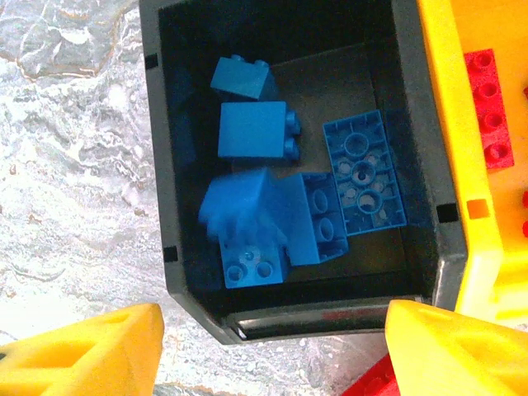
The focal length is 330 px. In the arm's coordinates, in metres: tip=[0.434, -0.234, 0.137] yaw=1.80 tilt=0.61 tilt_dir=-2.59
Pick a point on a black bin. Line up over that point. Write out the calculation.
Black bin: at (345, 58)
Where the gripper would land: (311, 276)
Error right in the picture ≈ 0.024 m
Error up in the picture ≈ 0.137 m
Picture right, in the arm's axes = (cos(yaw), sin(yaw)) = (cos(1.80), sin(1.80)) = (-0.227, 0.974)
Picture up, in the arm's axes = (-sin(yaw), cos(yaw)) = (-0.974, -0.227)
Move = error right × picture right + error up × picture up = 0.024 × (-0.227, 0.974) + 0.137 × (-0.974, -0.227) = (-0.139, -0.008) m
Target = tip + move = (0.434, -0.234) + (-0.139, -0.008) = (0.295, -0.242) m
Length of the move = √((-0.139)² + (-0.008)²) = 0.139 m
Lined up to begin with (within 0.02 m)? 0.139 ≥ 0.02, so no
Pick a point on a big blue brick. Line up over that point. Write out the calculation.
Big blue brick: at (316, 235)
Where the gripper would land: (311, 276)
Error right in the picture ≈ 0.006 m
Error up in the picture ≈ 0.024 m
Picture right, in the arm's axes = (cos(yaw), sin(yaw)) = (cos(1.80), sin(1.80)) = (-0.227, 0.974)
Picture up, in the arm's axes = (-sin(yaw), cos(yaw)) = (-0.974, -0.227)
Move = error right × picture right + error up × picture up = 0.006 × (-0.227, 0.974) + 0.024 × (-0.974, -0.227) = (-0.025, 0.000) m
Target = tip + move = (0.434, -0.234) + (-0.025, 0.000) = (0.409, -0.234) m
Length of the move = √((-0.025)² + 0.000²) = 0.025 m
Lined up to begin with (within 0.02 m)? 0.025 ≥ 0.02, so no
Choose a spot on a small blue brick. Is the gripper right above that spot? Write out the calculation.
Small blue brick: at (242, 82)
Where the gripper would land: (311, 276)
Error right in the picture ≈ -0.034 m
Error up in the picture ≈ 0.113 m
Picture right, in the arm's axes = (cos(yaw), sin(yaw)) = (cos(1.80), sin(1.80)) = (-0.227, 0.974)
Picture up, in the arm's axes = (-sin(yaw), cos(yaw)) = (-0.974, -0.227)
Move = error right × picture right + error up × picture up = -0.034 × (-0.227, 0.974) + 0.113 × (-0.974, -0.227) = (-0.102, -0.059) m
Target = tip + move = (0.434, -0.234) + (-0.102, -0.059) = (0.332, -0.293) m
Length of the move = √((-0.102)² + (-0.059)²) = 0.118 m
Lined up (within 0.02 m)? 0.118 ≥ 0.02, so no
